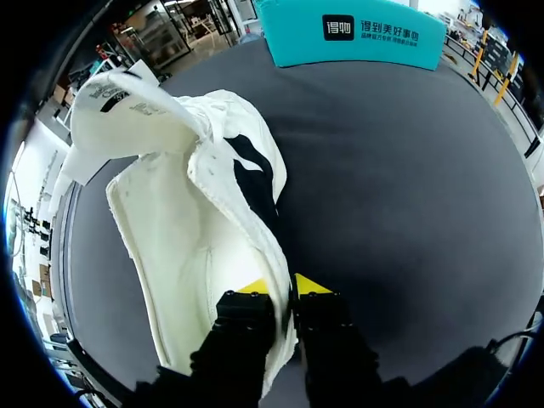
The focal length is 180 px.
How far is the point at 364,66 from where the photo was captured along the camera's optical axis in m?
0.23

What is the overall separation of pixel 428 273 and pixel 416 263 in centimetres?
2.0

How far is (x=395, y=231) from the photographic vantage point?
0.14 metres

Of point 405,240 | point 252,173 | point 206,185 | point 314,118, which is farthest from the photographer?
point 314,118

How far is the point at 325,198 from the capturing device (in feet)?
0.54

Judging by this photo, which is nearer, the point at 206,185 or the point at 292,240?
the point at 206,185

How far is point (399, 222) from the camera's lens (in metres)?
0.14

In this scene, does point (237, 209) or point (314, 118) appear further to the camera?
point (314, 118)

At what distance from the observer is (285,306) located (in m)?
0.09

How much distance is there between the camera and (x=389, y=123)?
0.589ft

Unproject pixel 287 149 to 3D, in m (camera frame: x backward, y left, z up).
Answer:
(-0.189, -0.003, 0.066)

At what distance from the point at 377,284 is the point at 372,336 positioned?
5.1 centimetres

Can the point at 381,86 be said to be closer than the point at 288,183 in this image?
No

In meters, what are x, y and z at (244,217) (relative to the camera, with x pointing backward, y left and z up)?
(-0.086, 0.020, -0.004)

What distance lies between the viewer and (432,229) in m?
0.13

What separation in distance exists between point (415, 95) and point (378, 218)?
0.789 ft

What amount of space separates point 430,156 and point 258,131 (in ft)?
0.66

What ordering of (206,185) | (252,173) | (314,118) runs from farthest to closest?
(314,118)
(252,173)
(206,185)

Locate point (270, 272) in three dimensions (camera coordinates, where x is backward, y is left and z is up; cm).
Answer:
(-8.8, 0.7, -3.3)

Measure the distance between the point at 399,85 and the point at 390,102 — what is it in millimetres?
71

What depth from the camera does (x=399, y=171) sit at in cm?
15.9

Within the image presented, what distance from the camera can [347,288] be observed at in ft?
0.45

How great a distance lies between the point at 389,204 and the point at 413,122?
0.14 metres
